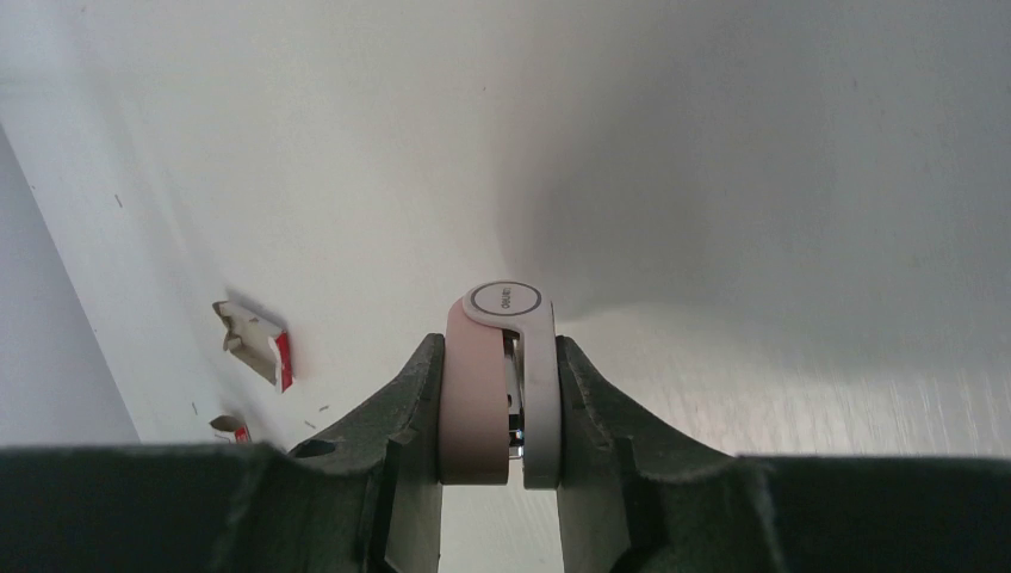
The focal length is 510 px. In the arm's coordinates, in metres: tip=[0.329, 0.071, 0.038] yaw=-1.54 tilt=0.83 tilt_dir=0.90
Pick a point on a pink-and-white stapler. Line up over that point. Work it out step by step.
Pink-and-white stapler: at (500, 358)
Spot straight below the gripper: (562, 310)
Offset right in the image ≈ 0.014 m, after correcting for the viewing angle (in raw pixels, the point is left of the landing spot)
Offset up in the image ≈ 0.010 m, after correcting for the viewing angle (in raw pixels, the point is below the landing spot)
Image right, in the arm's axes = (cos(yaw), sin(yaw)) = (cos(-1.54), sin(-1.54)) = (0.031, -1.000)
Image up, in the arm's axes = (-sin(yaw), cos(yaw)) = (1.000, 0.031)
Move = offset right * image right + offset up * image up = 0.014 * (0.031, -1.000) + 0.010 * (1.000, 0.031) = (0.010, -0.014) m
Goal = tip + move = (0.329, 0.071) + (0.010, -0.014) = (0.339, 0.057) m
Length of the move = sqrt(0.010^2 + (-0.014)^2) = 0.017 m
Lined up to begin with (within 0.02 m)? 0.017 < 0.02, so yes
